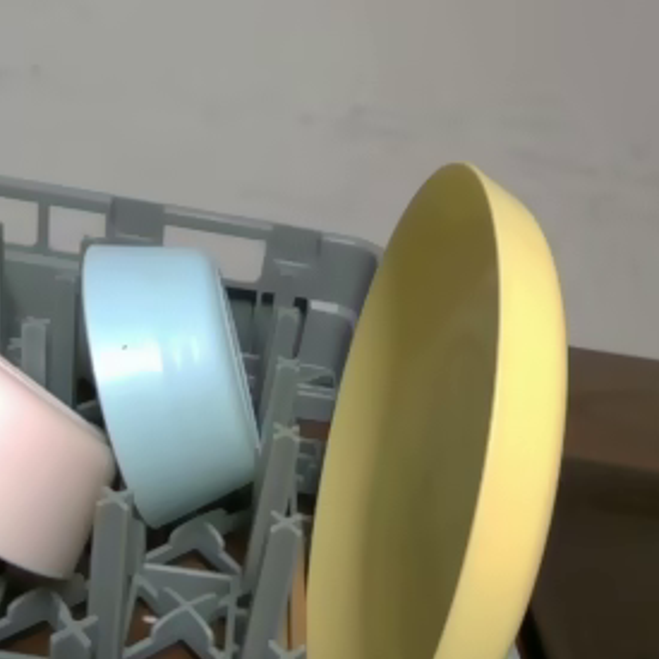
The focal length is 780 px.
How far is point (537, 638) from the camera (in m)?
0.346
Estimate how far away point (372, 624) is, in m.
0.272
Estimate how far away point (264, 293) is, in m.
0.460
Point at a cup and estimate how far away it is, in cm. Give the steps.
Position in the image: (166, 355)
Endpoints: (137, 247), (202, 505)
Apparent size = √((202 - 137)² + (505 - 247)²) = 266 px
Real size ≈ 10.1 cm
Depth = focal length × real size / apparent size = 780 × 10.1 / 266 = 29.6 cm
